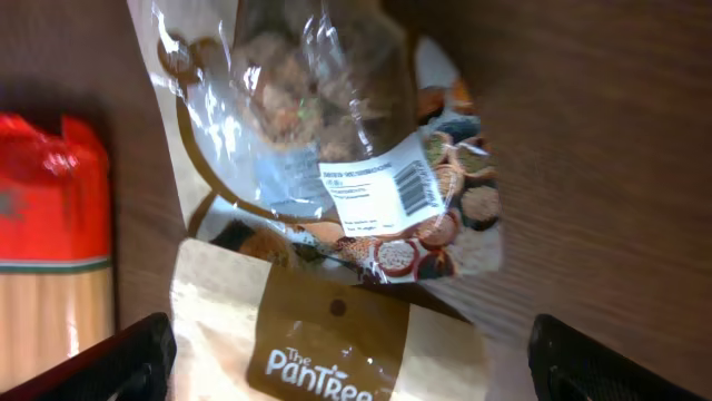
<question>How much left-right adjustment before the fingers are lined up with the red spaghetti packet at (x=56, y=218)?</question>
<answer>133 mm to the left.</answer>
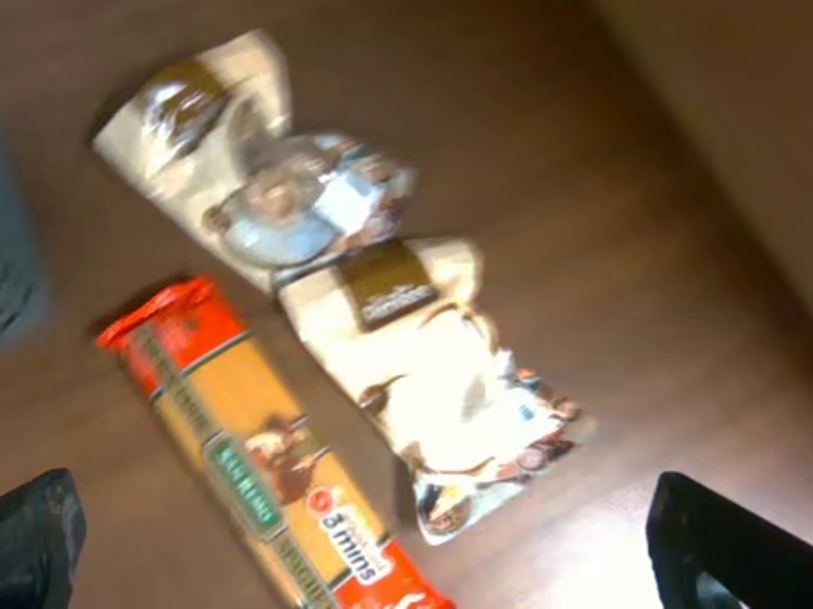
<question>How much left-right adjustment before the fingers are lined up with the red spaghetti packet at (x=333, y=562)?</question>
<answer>24 mm to the left.</answer>
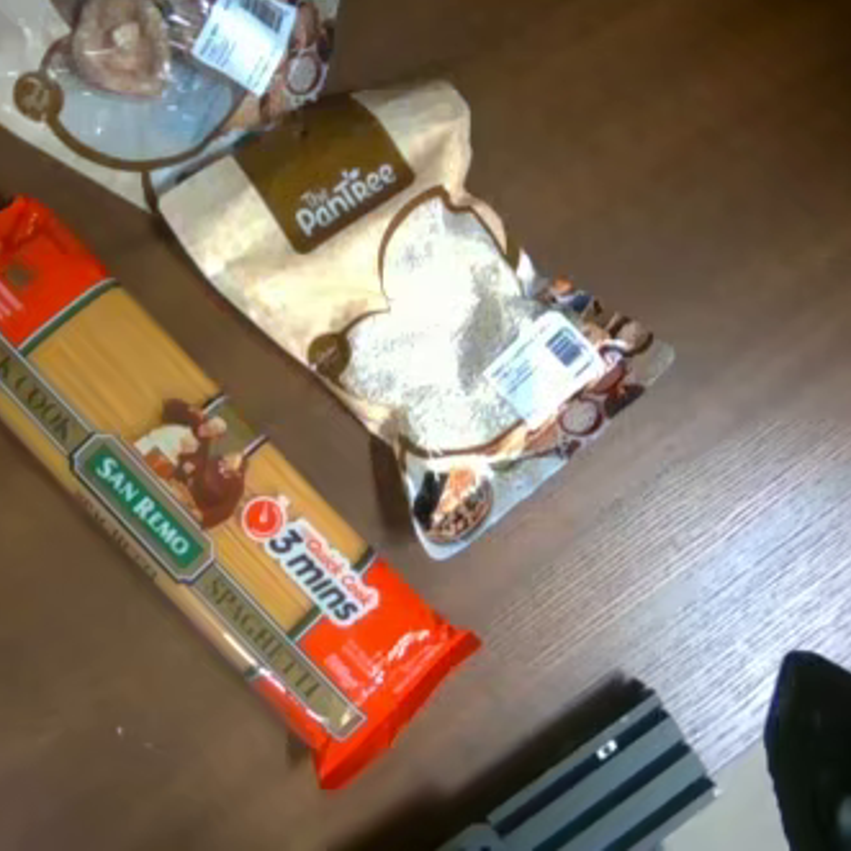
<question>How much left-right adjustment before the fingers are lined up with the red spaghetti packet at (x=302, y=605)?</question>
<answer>29 mm to the left.</answer>
